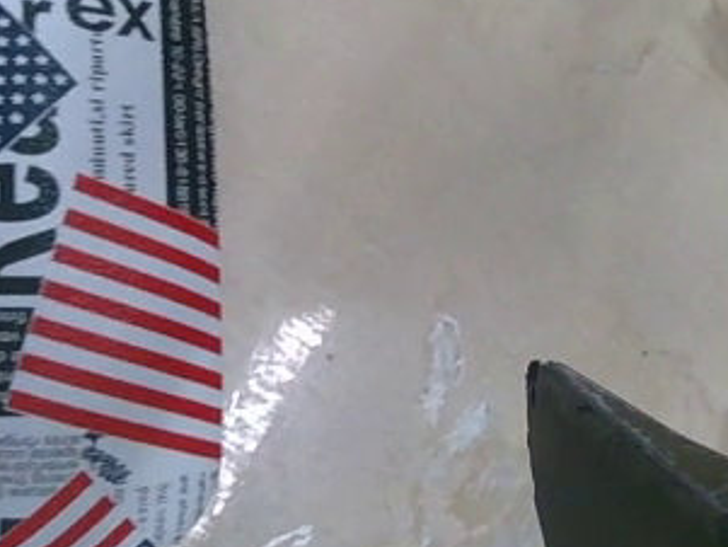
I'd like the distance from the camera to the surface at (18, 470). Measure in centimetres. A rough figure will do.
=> about 19 centimetres
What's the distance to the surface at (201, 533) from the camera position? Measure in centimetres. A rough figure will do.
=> about 25 centimetres
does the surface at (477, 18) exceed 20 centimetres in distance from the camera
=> yes
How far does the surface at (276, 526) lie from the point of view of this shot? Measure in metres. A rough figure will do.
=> about 0.26 metres
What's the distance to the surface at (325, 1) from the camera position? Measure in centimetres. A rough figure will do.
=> about 27 centimetres
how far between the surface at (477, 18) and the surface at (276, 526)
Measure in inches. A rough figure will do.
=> about 7 inches
